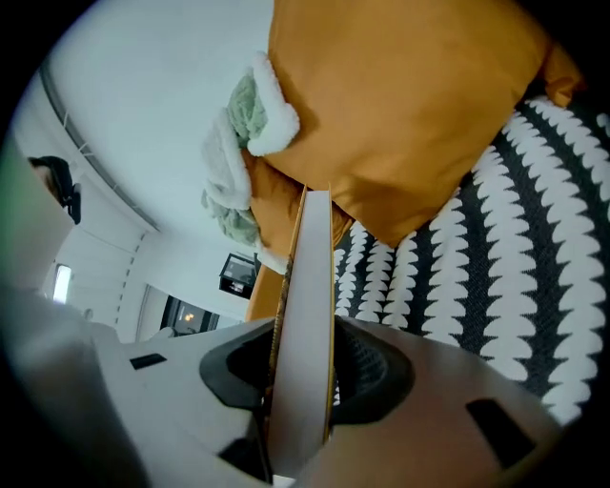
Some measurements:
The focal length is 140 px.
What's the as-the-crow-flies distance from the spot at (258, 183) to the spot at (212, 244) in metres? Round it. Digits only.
2.27

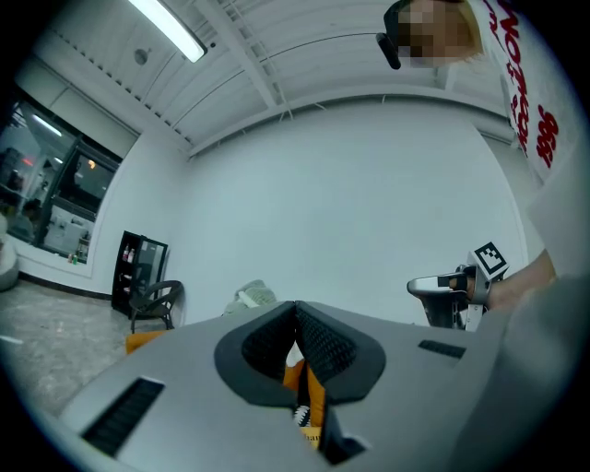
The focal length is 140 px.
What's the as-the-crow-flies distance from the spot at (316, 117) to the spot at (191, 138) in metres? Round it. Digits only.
2.22

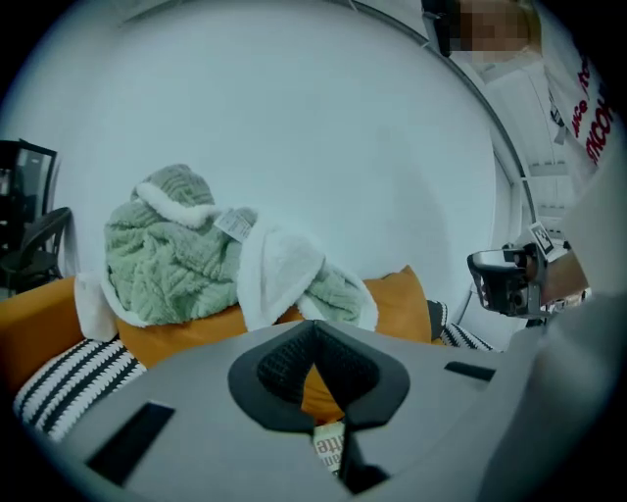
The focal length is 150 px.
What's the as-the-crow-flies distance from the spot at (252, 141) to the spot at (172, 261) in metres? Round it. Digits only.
0.46

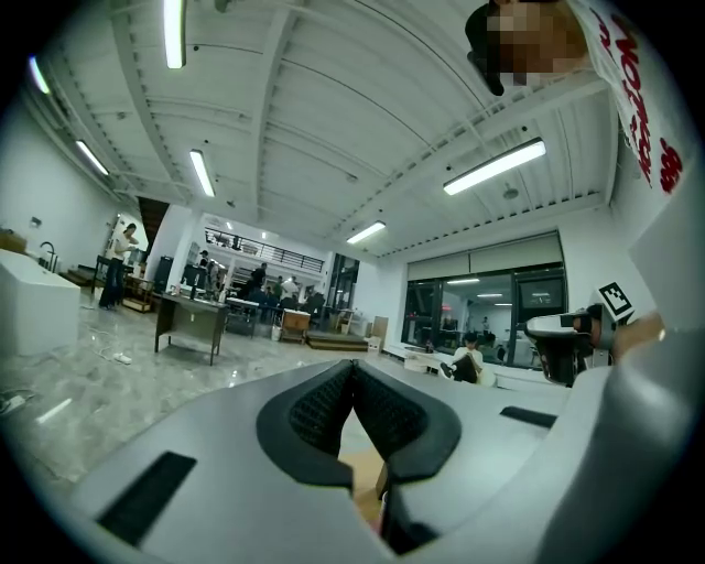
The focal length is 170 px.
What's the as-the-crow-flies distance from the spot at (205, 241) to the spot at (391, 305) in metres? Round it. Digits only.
5.77

